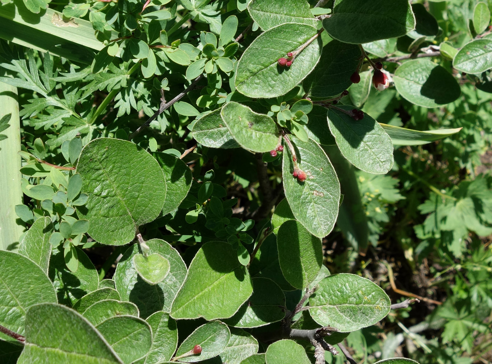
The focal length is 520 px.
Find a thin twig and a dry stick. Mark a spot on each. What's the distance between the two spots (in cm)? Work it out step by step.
Thin twig: at (404, 303), depth ~ 23.8 cm
Dry stick: at (179, 95), depth ~ 25.2 cm
Difference in the image plane ~ 14.4 cm
Depth difference = 25.2 - 23.8 = 1.4 cm
Total distance = sqrt(difference in the image plane**2 + depth difference**2) = sqrt(14.4**2 + 1.4**2) = 14.5 cm
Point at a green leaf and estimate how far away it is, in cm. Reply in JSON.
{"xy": [119, 189], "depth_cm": 23.7}
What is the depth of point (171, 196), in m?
0.25
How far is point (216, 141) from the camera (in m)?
0.23
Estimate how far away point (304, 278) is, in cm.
25.1
